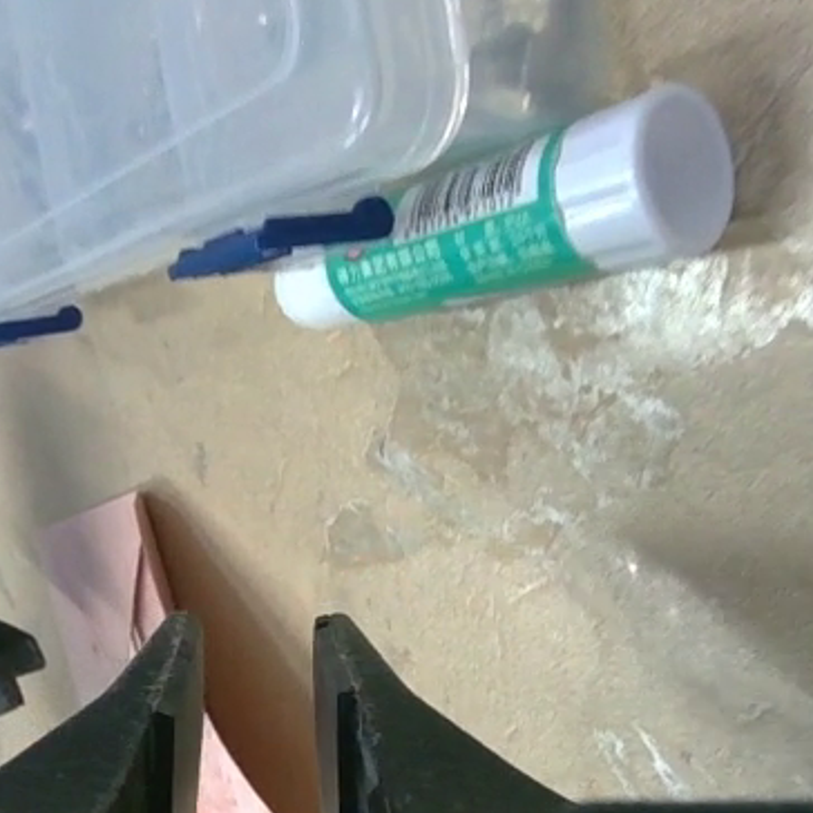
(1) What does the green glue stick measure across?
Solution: 18 mm
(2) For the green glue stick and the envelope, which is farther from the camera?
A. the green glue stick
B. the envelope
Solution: B.
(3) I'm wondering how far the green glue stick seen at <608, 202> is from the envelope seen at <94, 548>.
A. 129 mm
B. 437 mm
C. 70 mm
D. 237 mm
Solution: D.
